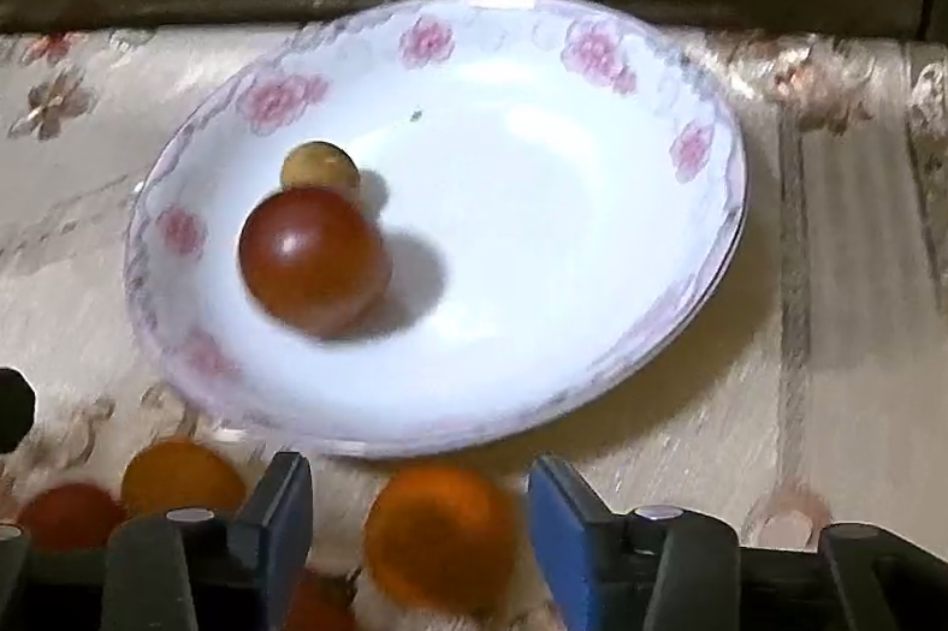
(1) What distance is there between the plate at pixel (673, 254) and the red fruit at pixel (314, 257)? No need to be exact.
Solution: ~10 cm
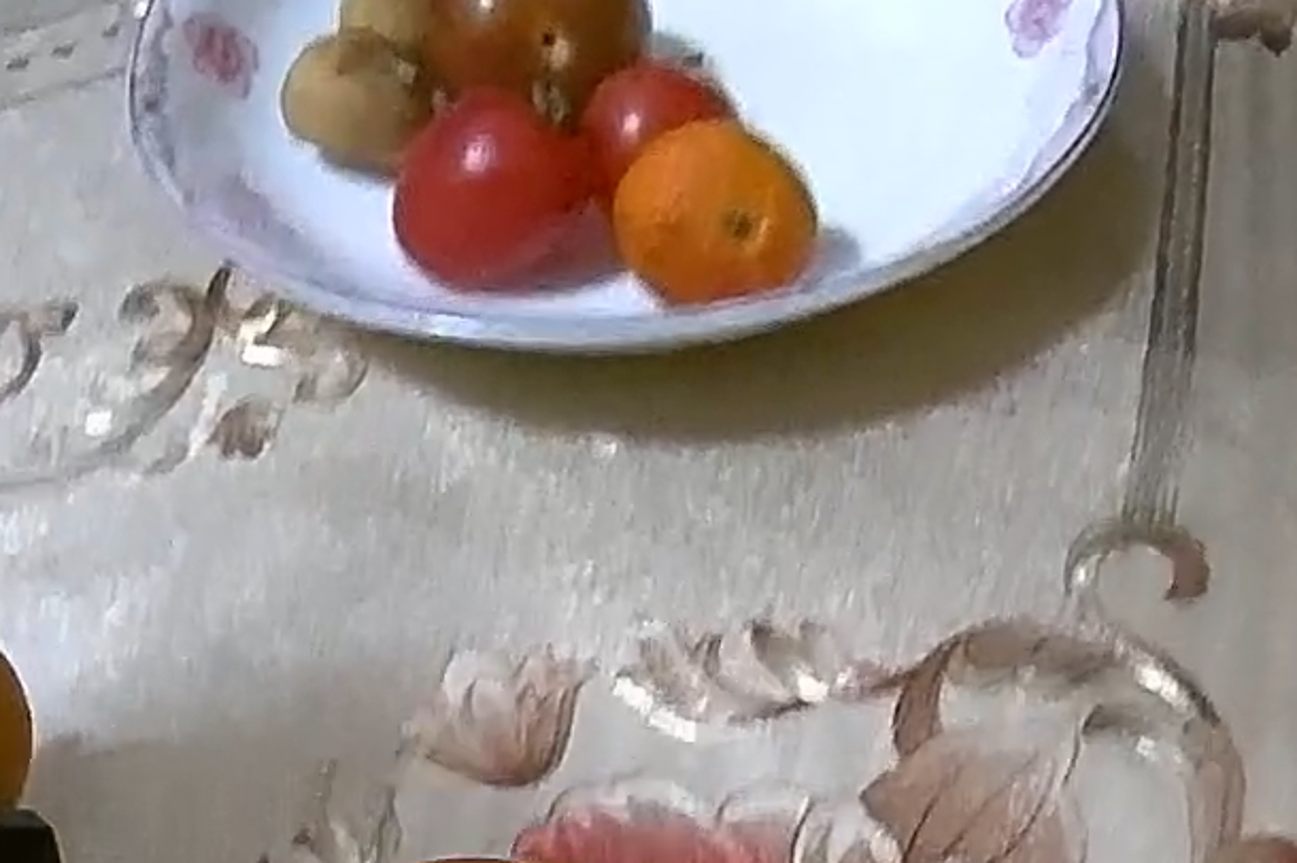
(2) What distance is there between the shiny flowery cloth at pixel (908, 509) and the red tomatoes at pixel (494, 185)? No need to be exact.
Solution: ~8 cm
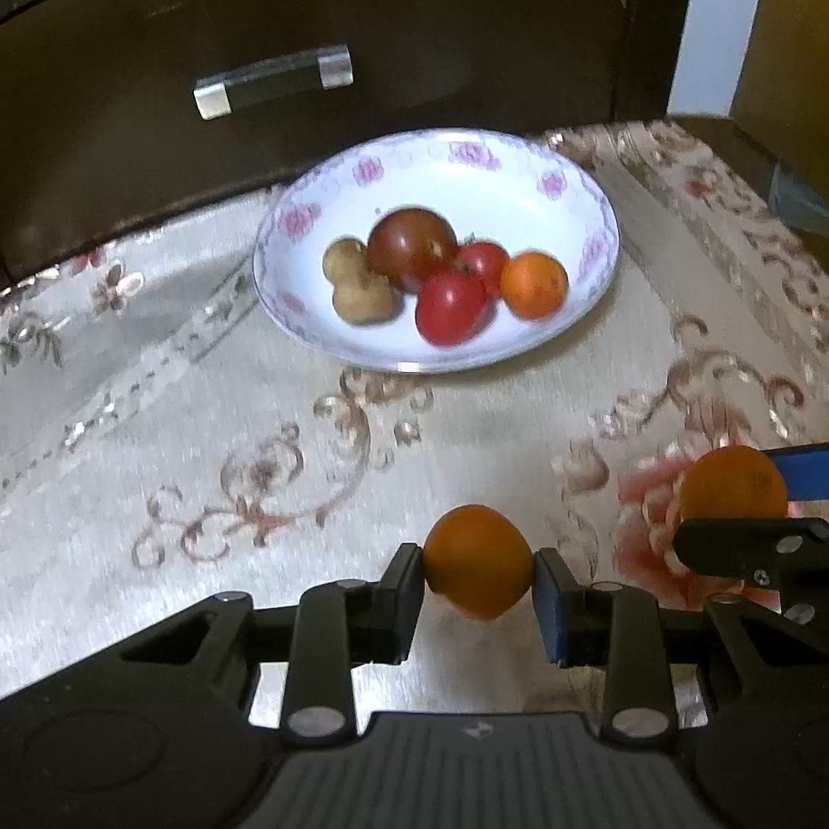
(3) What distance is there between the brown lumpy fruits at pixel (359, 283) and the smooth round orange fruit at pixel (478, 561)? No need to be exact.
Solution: ~15 cm
